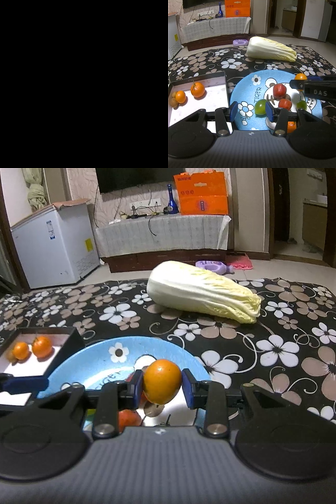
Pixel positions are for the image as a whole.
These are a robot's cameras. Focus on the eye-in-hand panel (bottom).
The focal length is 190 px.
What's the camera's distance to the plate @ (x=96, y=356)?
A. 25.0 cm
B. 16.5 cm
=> A. 25.0 cm
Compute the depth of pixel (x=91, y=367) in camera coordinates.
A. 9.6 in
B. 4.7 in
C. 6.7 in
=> A. 9.6 in
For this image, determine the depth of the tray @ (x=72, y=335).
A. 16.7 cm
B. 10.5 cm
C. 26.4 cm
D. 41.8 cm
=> C. 26.4 cm
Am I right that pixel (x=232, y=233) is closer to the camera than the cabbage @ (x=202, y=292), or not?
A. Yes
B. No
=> B. No
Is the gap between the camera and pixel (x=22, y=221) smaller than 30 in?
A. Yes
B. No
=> B. No
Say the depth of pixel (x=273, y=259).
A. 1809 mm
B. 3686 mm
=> A. 1809 mm
